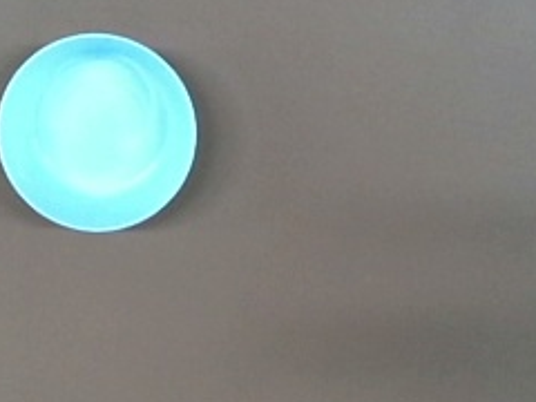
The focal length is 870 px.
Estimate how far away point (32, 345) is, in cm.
58.8
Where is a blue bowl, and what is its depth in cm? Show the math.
Pixel: (94, 110)
Edges: (96, 34), (96, 231)
Span in the image = 231 - 34 = 197 px
Physical span ≈ 12.0 cm
Distance from the camera = focal length * physical span / span in the image = 870 * 12.0 / 197 = 53.0 cm
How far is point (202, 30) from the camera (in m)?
0.546
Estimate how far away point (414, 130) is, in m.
0.560
